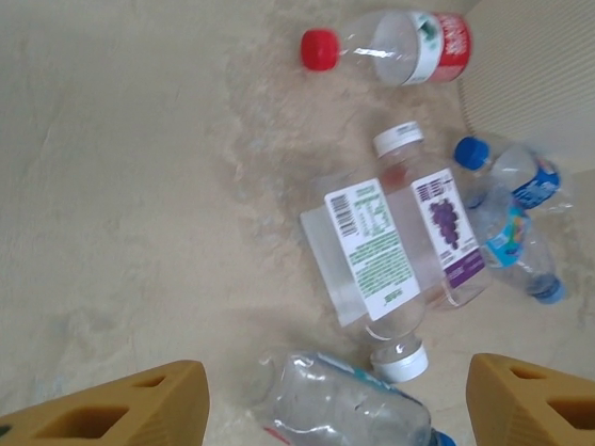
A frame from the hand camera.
> If I rotate the picture 270 degrees clockwise, is the gripper above or below the grape-label bottle located at 441,226?
Below
> Which side of the grape-label bottle located at 441,226 would you tap to send it toward the middle of the picture, right or left?
Right
